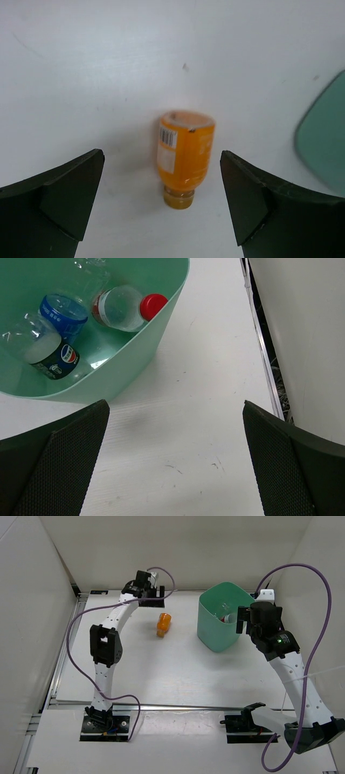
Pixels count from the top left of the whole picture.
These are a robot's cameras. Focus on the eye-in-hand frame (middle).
**Question:** From the wrist camera view, is the red cap at (153,306) on the gripper's left side? Return a boolean.
**Answer:** True

**Question:** How much farther forward along the gripper's pointing direction is the red cap at (153,306) than the fingertips?
**Answer:** 0.127m.

